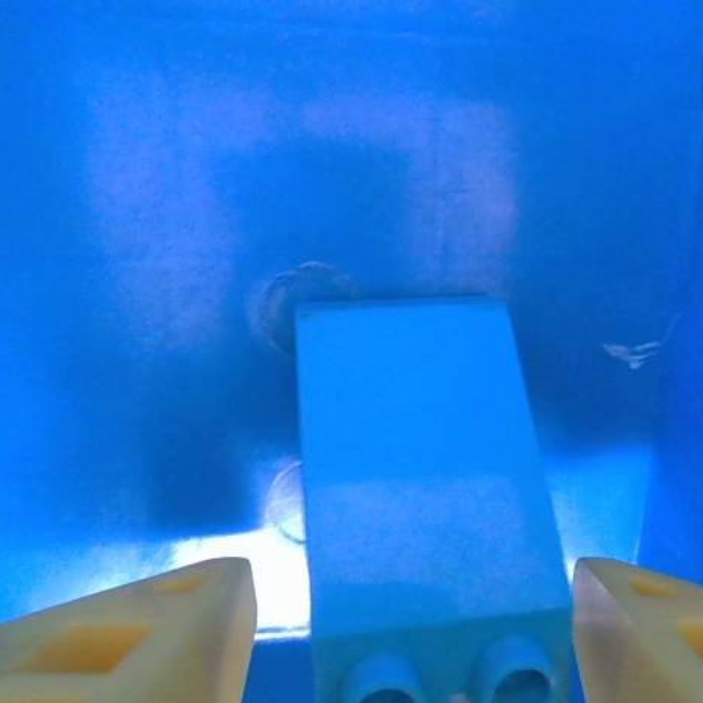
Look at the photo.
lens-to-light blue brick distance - 0.077 metres.
